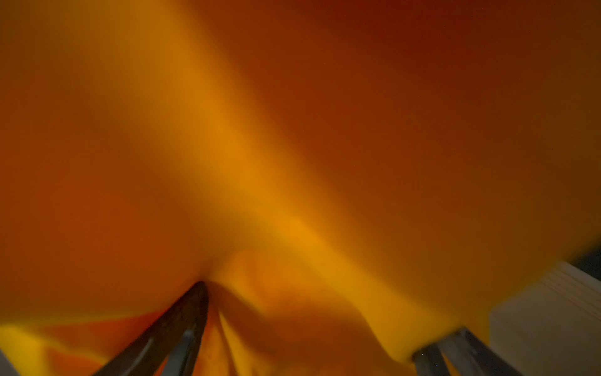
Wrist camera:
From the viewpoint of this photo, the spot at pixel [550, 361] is 0.27 m away.
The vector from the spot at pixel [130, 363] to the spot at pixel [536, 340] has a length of 0.46 m.
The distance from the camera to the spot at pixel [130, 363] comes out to 0.06 m.
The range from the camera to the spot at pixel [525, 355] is 0.28 m.
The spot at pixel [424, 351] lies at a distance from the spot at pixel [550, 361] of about 0.37 m.
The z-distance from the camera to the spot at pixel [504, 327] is 0.30 m.
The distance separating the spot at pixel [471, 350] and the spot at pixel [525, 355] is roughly 0.37 m.
